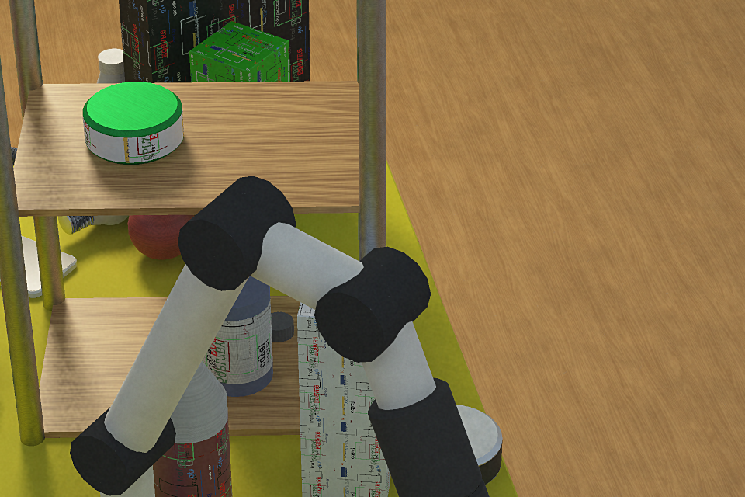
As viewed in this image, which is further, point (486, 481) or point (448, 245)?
point (448, 245)

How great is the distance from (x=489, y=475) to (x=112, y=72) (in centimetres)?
61.0

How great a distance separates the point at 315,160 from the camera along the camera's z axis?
1.891 metres

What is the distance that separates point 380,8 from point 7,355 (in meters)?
0.573

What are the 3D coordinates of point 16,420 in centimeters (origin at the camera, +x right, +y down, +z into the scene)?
(-31.9, 15.4, 199.9)

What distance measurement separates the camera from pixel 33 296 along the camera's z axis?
2.142 meters

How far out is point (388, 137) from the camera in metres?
3.605

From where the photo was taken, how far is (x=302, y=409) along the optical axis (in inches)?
72.95

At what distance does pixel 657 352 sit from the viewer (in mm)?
3157

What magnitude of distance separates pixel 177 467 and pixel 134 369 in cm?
20.2

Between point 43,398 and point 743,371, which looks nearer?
point 43,398

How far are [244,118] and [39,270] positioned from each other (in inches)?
13.22

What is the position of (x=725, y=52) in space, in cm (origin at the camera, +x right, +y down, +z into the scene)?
(60.6, -33.6, 381.8)

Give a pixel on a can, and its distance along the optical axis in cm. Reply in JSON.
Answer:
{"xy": [133, 123], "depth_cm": 187.5}

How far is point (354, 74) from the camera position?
12.349 ft

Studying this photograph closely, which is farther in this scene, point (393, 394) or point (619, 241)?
point (619, 241)

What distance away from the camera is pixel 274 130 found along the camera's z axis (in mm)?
1930

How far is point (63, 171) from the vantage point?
1.879 metres
